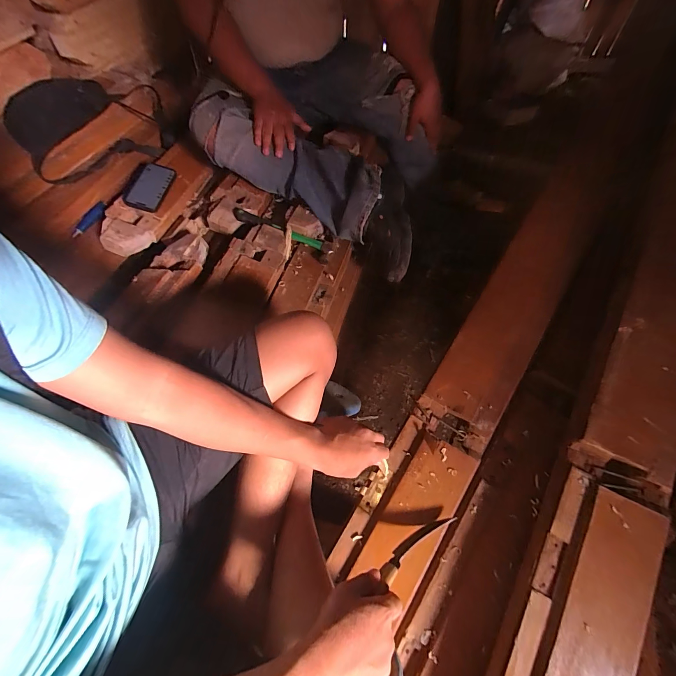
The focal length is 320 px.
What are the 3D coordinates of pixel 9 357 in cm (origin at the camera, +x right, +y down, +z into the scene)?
(-25.5, 1.6, 24.8)

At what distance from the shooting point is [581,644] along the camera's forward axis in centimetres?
41.6

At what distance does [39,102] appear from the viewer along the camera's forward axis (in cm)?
83.4

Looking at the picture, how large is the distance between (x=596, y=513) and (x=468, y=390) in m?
0.238

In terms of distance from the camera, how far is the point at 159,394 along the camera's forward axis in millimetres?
330

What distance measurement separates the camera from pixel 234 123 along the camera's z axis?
75.8cm

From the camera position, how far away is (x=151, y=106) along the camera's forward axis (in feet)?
3.329

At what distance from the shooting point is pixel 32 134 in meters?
0.821

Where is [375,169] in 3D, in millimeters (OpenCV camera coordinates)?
(87, -397, 756)

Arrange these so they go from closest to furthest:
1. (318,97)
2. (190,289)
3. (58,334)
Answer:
(58,334), (190,289), (318,97)

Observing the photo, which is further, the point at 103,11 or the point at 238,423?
the point at 103,11

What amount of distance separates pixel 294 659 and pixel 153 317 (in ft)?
2.015

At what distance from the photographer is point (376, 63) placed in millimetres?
958

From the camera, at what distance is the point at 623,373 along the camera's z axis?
509mm

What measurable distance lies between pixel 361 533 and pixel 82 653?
1.162ft

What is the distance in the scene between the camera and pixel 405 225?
719 millimetres

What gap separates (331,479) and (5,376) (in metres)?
0.722

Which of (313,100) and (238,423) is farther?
(313,100)

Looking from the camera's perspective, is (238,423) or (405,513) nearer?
(238,423)

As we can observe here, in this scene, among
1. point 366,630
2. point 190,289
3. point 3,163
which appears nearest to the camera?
point 366,630

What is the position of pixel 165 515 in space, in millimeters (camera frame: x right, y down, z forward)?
(-205, 210, 379)

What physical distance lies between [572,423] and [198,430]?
58.7 centimetres

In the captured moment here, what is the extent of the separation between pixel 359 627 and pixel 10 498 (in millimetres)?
333
